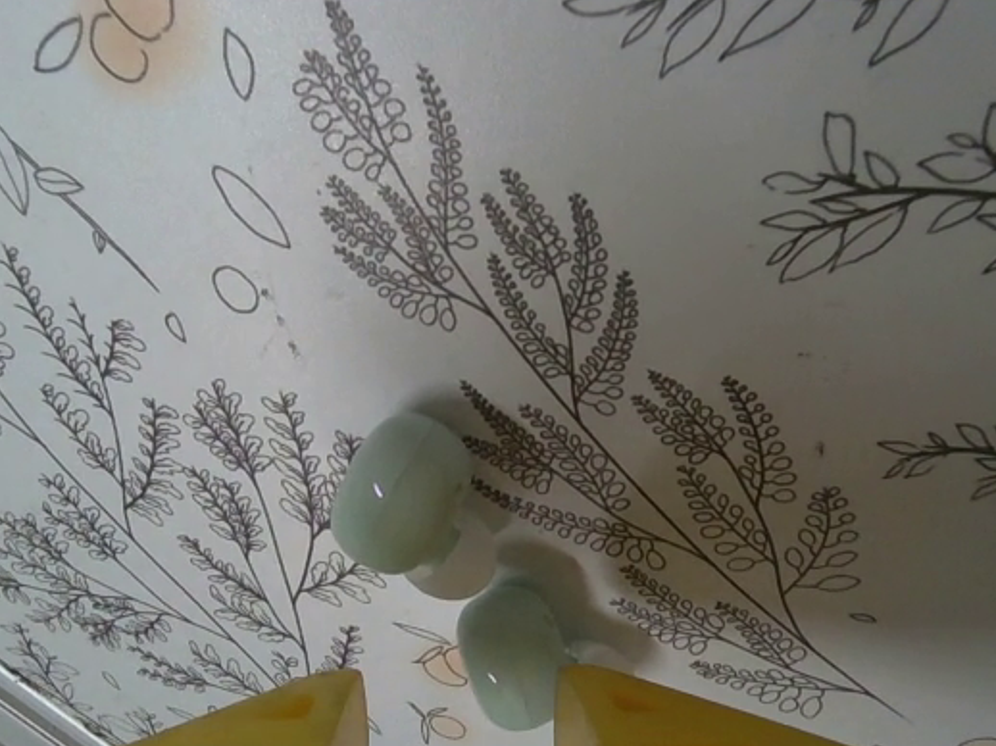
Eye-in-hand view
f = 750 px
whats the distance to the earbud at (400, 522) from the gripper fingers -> 2.6 cm
